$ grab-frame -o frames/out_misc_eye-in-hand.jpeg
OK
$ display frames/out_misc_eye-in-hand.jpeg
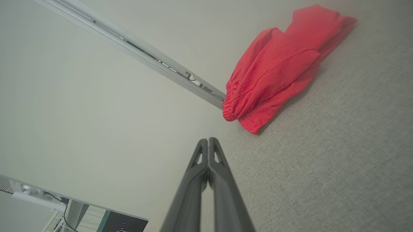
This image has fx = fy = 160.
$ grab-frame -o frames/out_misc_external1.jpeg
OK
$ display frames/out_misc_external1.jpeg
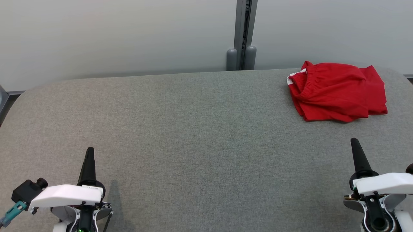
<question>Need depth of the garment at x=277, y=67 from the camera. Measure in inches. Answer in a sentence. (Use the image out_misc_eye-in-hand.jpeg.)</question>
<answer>Its depth is about 8.5 inches.</answer>
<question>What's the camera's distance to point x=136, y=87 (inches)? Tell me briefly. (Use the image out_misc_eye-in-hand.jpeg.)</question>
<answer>About 25.9 inches from the camera.</answer>
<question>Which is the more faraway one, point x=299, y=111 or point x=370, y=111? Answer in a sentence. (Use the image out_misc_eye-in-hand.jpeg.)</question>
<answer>Point x=299, y=111 sits farther back.</answer>
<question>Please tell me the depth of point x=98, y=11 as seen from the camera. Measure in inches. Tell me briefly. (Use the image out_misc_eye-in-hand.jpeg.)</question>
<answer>About 20.5 inches.</answer>
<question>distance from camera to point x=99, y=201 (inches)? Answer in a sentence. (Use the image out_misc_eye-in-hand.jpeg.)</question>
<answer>I'd say 39.6 inches.</answer>
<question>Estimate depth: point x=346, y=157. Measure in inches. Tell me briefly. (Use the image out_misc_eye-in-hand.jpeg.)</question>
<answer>Roughly 5.6 inches from the viewpoint.</answer>
